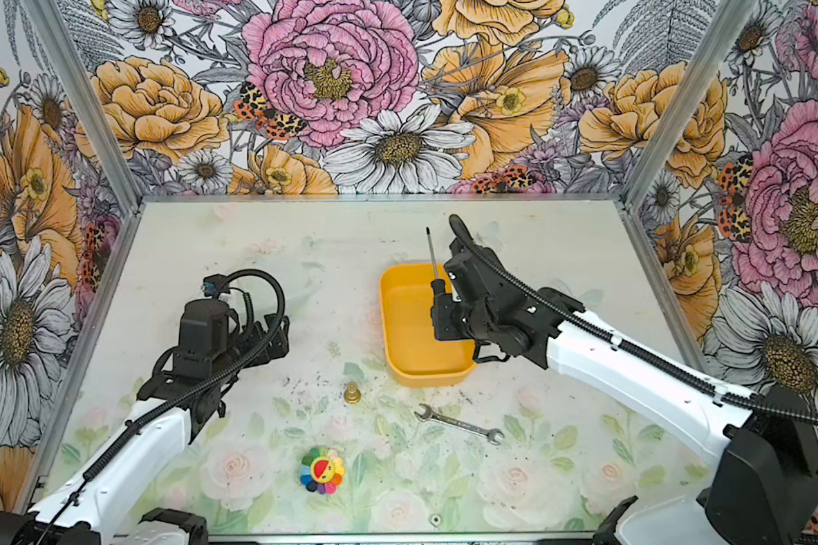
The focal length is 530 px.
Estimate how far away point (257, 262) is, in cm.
111.9
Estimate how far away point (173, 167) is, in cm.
121.2
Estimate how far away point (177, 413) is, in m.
0.579
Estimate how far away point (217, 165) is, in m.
1.211
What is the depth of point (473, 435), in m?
0.884
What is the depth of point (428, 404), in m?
0.917
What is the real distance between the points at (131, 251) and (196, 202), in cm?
19.1
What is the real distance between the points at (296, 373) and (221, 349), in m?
0.288
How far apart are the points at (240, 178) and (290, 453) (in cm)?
65.5
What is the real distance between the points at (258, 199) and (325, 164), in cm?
19.5
